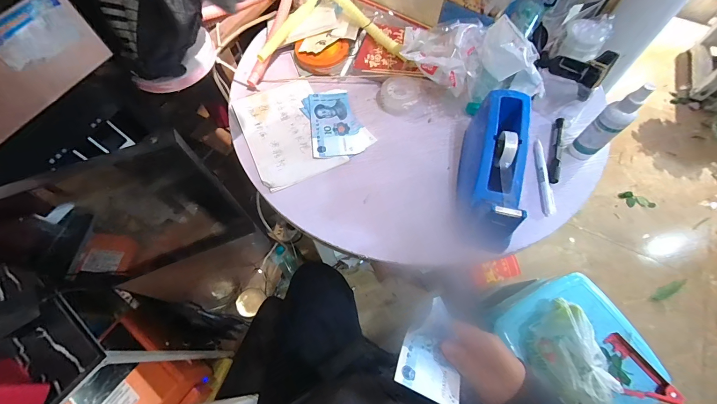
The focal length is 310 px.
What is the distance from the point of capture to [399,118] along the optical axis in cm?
54.3

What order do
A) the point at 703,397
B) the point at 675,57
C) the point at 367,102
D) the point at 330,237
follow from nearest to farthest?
the point at 330,237, the point at 367,102, the point at 703,397, the point at 675,57

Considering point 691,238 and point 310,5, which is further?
point 691,238

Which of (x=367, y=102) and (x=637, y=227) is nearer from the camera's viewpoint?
(x=367, y=102)

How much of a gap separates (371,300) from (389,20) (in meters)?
0.872

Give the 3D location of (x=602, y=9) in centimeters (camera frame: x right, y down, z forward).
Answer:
(48.4, -38.2, 62.0)

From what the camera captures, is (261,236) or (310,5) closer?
(310,5)

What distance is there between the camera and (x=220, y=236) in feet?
3.427

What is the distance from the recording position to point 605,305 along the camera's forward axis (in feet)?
2.229

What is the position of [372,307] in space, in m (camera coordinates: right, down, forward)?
(0.049, 0.376, 1.113)

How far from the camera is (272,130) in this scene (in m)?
0.535

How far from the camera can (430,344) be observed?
349mm

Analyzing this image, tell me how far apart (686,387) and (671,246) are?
503 mm

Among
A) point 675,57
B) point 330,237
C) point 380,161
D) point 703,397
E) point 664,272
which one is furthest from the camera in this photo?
point 675,57

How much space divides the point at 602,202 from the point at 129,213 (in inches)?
68.96

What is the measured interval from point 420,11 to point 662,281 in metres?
1.305

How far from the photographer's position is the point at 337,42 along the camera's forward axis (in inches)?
22.95

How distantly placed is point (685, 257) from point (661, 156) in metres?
0.431

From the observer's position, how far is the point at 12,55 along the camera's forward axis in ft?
1.143

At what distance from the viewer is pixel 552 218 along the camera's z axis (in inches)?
18.21

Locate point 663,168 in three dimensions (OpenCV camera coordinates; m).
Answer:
(1.252, -0.137, 1.281)

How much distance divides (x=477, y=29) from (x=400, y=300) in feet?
2.990

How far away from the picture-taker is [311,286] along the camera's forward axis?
67.5 cm
